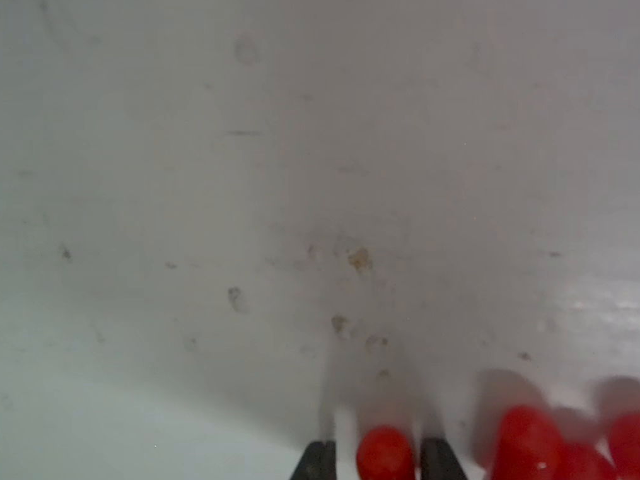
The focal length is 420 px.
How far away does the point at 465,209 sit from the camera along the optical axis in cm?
6.8

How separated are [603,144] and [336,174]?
4.2 cm

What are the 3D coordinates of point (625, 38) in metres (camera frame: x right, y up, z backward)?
(0.041, 0.025, -0.050)

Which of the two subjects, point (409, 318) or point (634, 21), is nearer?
point (634, 21)

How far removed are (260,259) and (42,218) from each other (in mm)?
45

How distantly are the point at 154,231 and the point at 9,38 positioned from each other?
0.037m

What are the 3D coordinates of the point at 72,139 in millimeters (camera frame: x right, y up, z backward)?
(-44, 17, -83)

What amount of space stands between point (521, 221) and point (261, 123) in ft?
0.149

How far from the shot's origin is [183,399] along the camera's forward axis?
10.6 cm

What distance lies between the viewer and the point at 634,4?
0.160ft

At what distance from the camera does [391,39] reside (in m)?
0.060

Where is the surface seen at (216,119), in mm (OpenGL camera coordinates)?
(-17, 19, -73)

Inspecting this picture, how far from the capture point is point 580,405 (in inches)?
3.07

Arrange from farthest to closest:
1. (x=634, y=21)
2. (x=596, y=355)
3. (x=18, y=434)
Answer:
(x=18, y=434) → (x=596, y=355) → (x=634, y=21)

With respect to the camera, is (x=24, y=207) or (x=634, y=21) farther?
(x=24, y=207)

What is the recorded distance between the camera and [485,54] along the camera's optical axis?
0.186ft

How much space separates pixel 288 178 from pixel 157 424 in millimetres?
73

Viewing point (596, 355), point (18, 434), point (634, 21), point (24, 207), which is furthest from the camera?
point (18, 434)

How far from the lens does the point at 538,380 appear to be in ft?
0.257

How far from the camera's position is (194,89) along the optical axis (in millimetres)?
72

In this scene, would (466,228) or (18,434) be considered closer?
(466,228)

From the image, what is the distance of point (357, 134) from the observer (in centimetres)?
6.7
